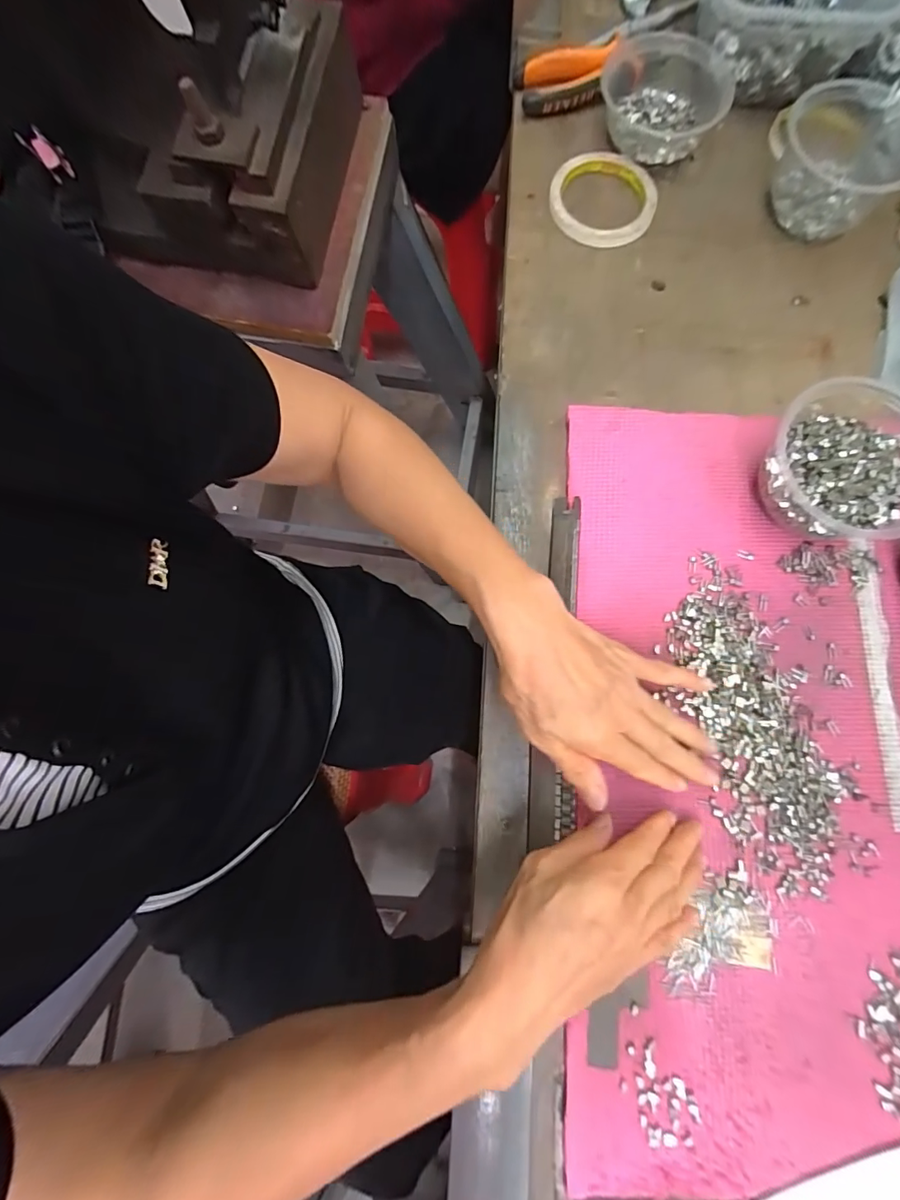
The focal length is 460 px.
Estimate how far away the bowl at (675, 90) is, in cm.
42.8
